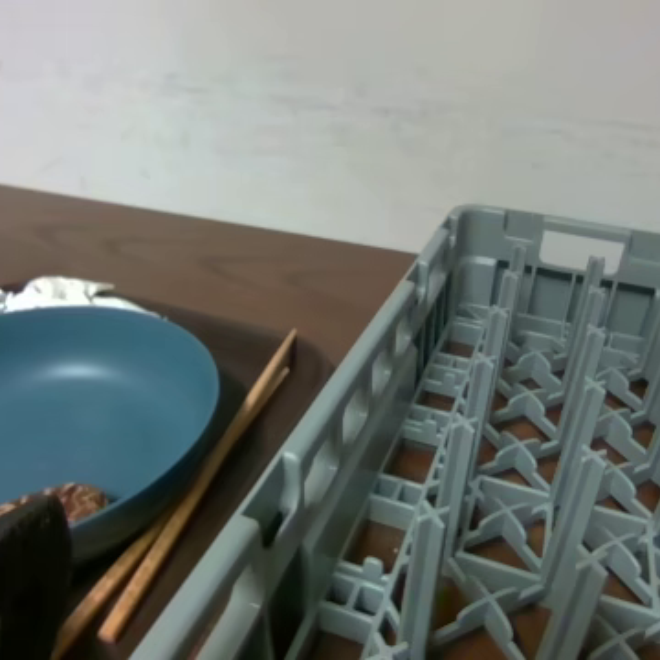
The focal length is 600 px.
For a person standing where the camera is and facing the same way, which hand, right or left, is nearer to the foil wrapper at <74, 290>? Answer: Left
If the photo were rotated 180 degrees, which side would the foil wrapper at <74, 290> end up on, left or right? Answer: Right
